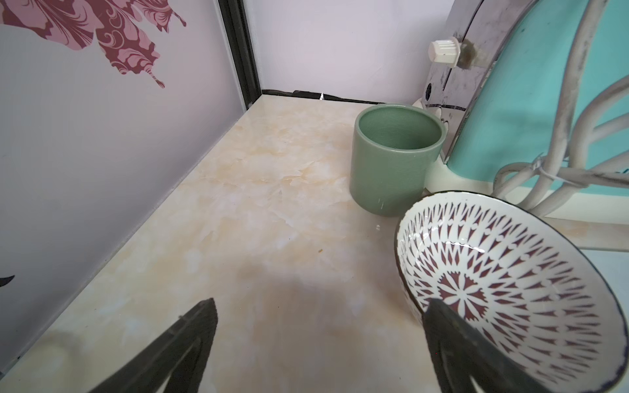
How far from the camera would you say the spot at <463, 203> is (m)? 0.167
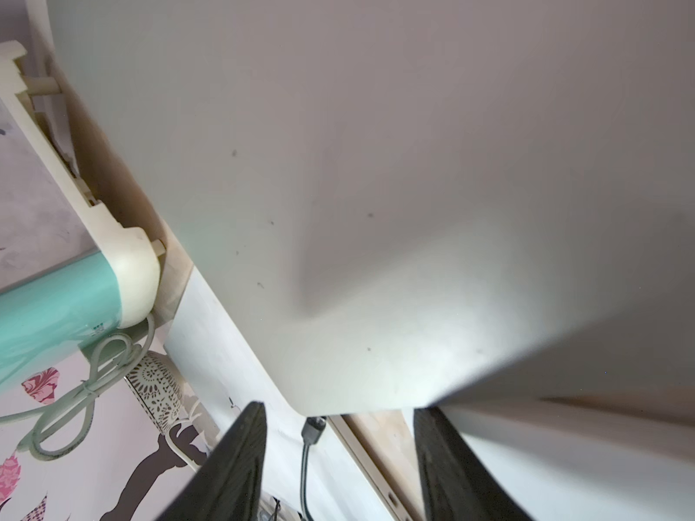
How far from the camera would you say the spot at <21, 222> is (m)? 0.176
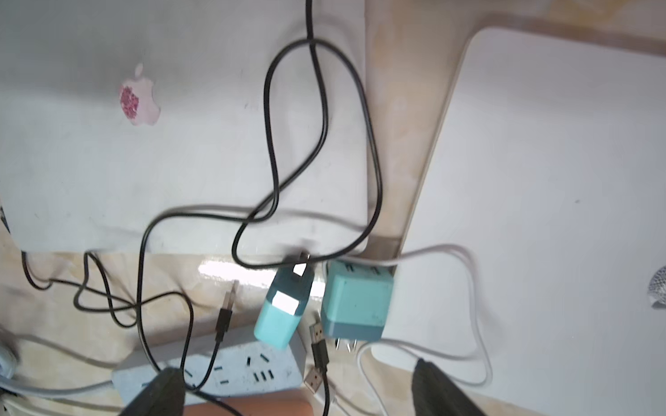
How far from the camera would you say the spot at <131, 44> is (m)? 0.183
